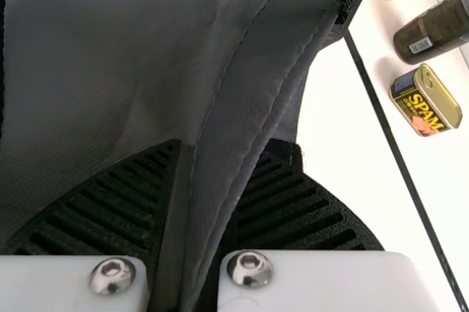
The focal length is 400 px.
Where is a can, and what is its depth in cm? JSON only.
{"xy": [429, 107], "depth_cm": 52.6}
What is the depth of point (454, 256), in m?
0.522
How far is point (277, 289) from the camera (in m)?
0.068
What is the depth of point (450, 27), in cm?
53.3
